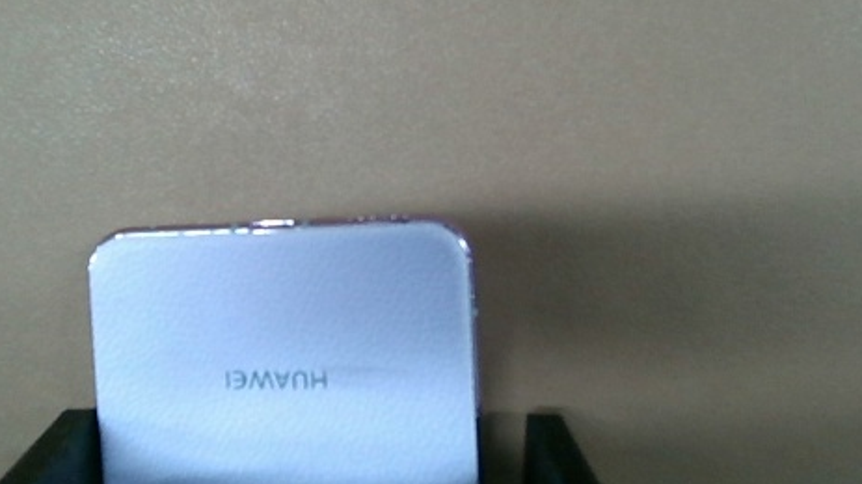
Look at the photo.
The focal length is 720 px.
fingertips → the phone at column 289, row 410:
1.4 inches
